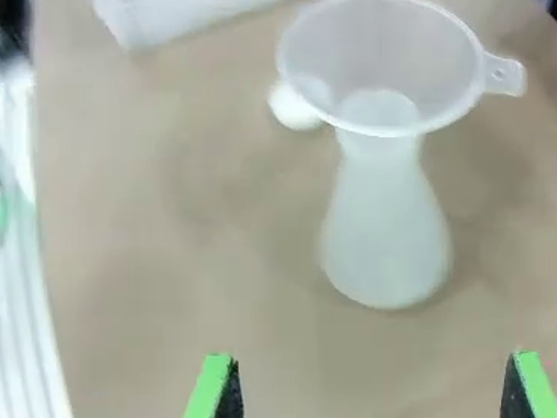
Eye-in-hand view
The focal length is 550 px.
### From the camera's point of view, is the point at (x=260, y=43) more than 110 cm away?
No

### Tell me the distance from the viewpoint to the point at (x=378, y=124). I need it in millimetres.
289 mm

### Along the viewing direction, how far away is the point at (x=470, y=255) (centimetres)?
42.1 cm

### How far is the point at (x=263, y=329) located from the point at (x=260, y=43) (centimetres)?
32.4 cm

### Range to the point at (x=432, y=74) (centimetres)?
27.8 cm

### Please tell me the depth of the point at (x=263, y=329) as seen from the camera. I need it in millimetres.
424 mm

